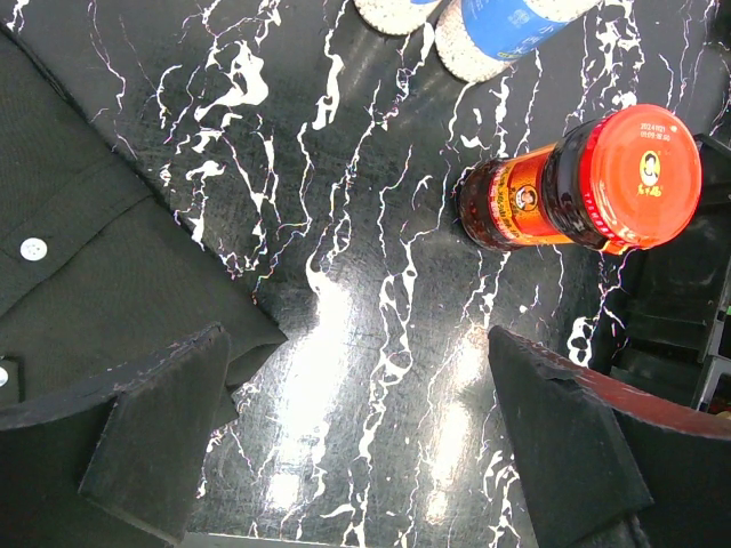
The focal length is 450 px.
Right now, the cylindrical shaker seen at x=483, y=34 is 219 mm from the gripper tips.
The straight-line distance between the gripper tips and the button seen at x=34, y=248 is 186 mm.
